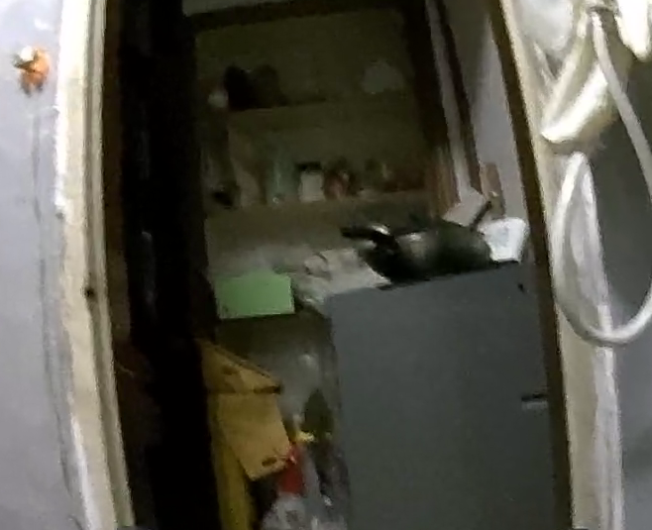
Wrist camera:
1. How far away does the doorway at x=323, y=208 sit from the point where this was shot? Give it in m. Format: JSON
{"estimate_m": 2.13}
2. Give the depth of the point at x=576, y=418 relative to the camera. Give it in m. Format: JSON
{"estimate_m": 0.80}
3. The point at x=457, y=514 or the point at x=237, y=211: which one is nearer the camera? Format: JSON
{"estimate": "point at x=457, y=514"}
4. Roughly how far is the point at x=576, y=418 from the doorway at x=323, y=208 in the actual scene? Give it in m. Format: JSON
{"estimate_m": 1.44}
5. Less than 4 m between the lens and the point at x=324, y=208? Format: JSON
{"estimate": true}
